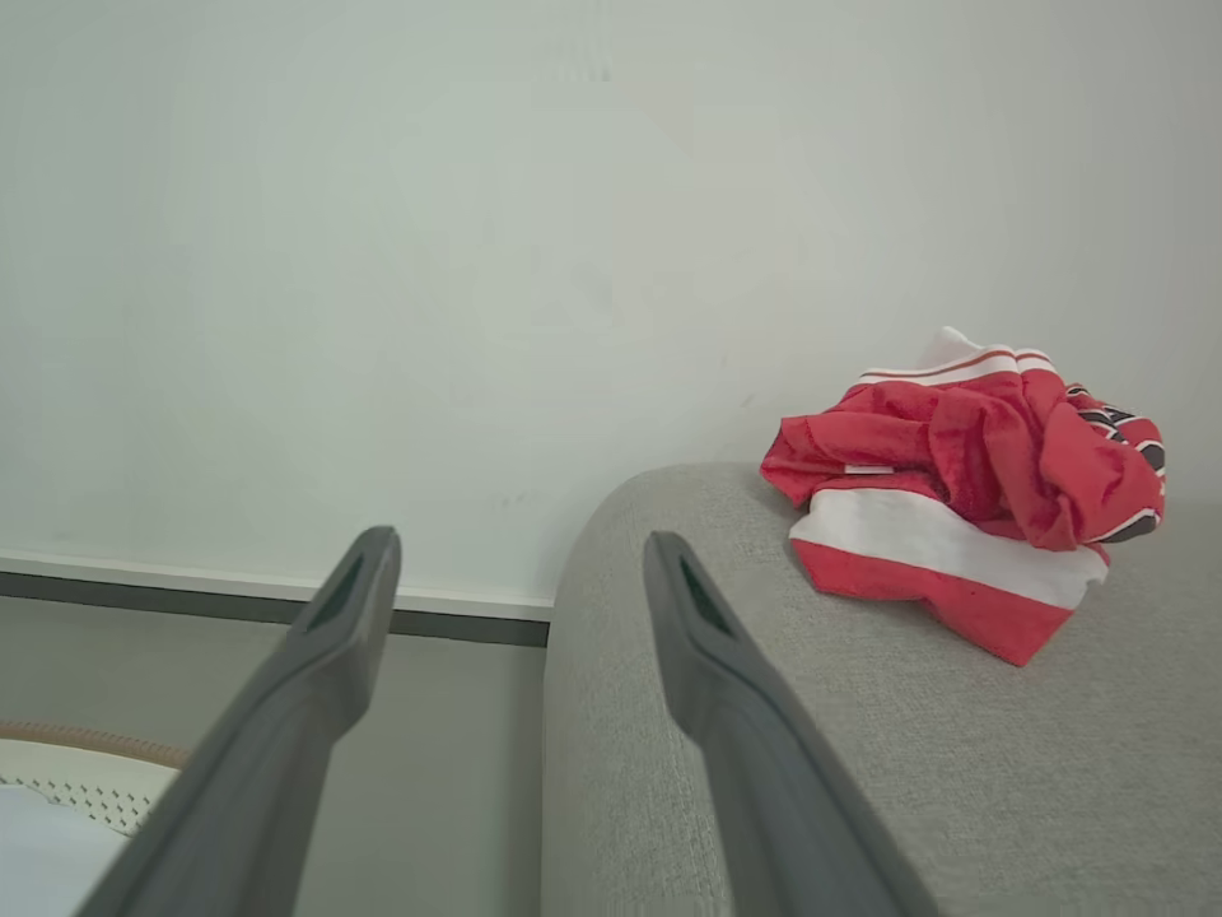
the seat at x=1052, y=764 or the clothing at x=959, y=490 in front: The seat.
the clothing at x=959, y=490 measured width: 19.1 centimetres.
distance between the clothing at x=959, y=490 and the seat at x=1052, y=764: 12.8 centimetres.
